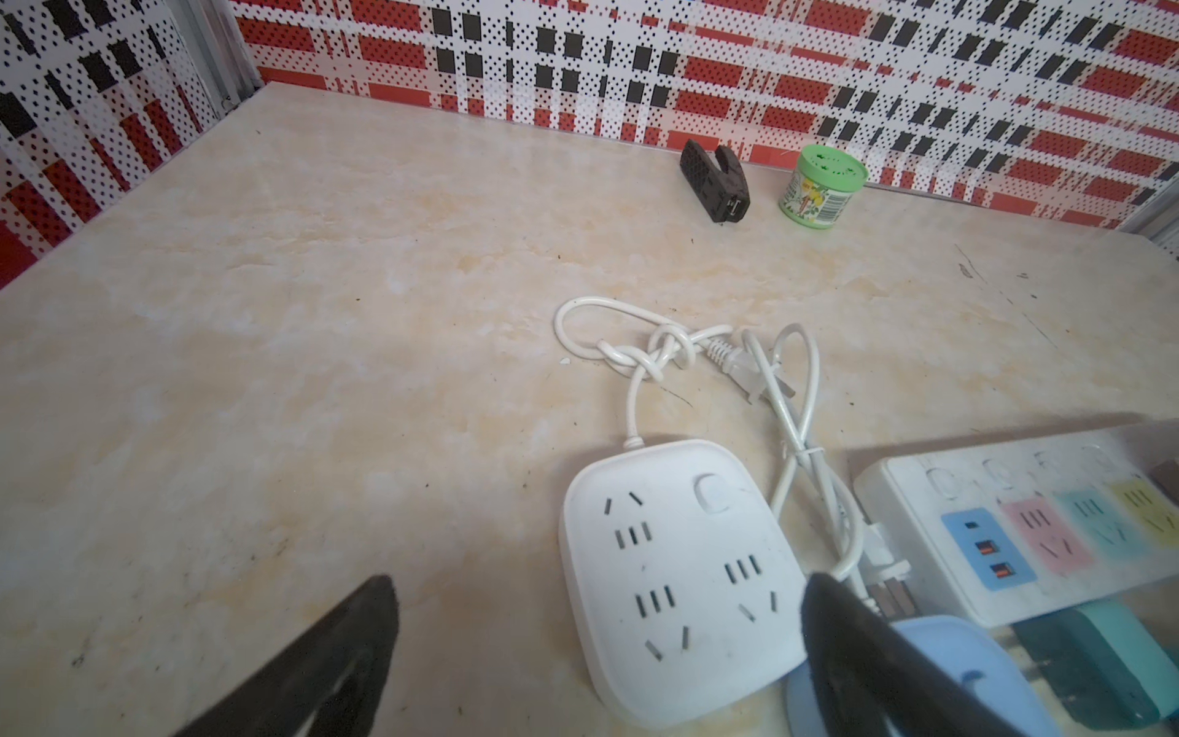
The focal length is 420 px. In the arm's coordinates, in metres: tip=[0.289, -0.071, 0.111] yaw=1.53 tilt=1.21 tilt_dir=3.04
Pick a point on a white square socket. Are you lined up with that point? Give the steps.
White square socket: pixel (676, 575)
Where the gripper would land if it went straight down: (555, 677)
Error right in the image ≈ 0.045 m
Error up in the image ≈ 0.030 m
Image right, in the arm's axes = (cos(yaw), sin(yaw)) = (cos(1.53), sin(1.53)) = (0.041, 0.999)
Image up, in the arm's axes = (-sin(yaw), cos(yaw)) = (-0.999, 0.041)
Move = error right * image right + error up * image up = 0.045 * (0.041, 0.999) + 0.030 * (-0.999, 0.041) = (-0.028, 0.046) m
Target = tip + move = (0.289, -0.071) + (-0.028, 0.046) = (0.261, -0.025) m
Distance to move = sqrt((-0.028)^2 + 0.046^2) = 0.054 m
Lined up (within 0.02 m)? 0.054 >= 0.02, so no
